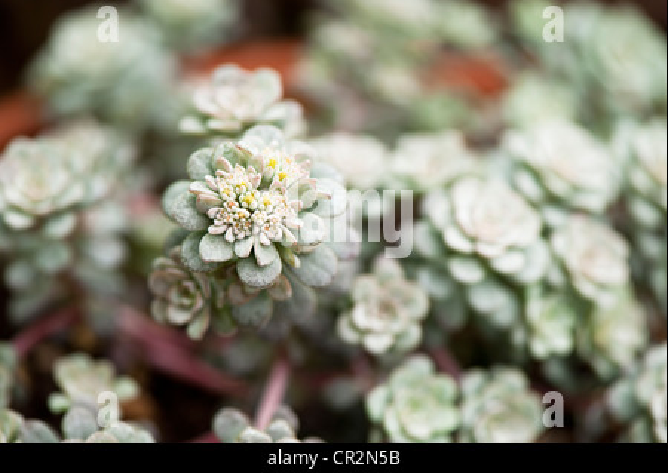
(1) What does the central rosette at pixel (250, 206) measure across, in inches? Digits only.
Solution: 0.6
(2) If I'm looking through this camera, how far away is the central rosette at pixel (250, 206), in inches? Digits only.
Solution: 6.5
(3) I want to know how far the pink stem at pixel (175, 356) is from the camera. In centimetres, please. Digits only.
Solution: 22.3
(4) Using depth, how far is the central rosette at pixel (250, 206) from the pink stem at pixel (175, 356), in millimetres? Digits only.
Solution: 68
